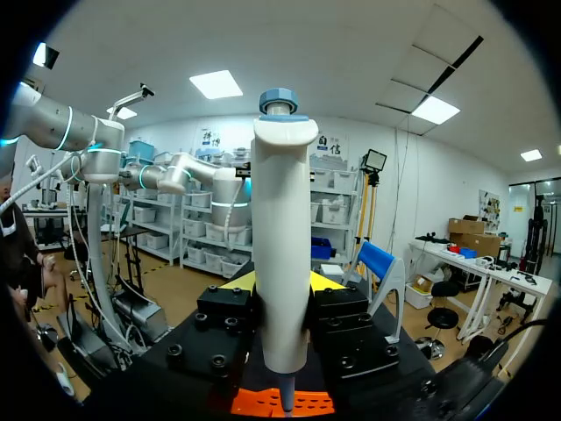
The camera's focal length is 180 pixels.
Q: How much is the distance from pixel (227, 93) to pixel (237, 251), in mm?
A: About 2289 millimetres.
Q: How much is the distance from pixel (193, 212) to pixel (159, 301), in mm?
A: About 1719 millimetres.
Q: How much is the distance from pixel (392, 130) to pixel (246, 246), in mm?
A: About 2957 millimetres.
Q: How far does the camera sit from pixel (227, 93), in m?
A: 2.202 metres from the camera.
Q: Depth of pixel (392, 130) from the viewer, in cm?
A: 258.7 centimetres from the camera.
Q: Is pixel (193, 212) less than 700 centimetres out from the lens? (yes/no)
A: yes
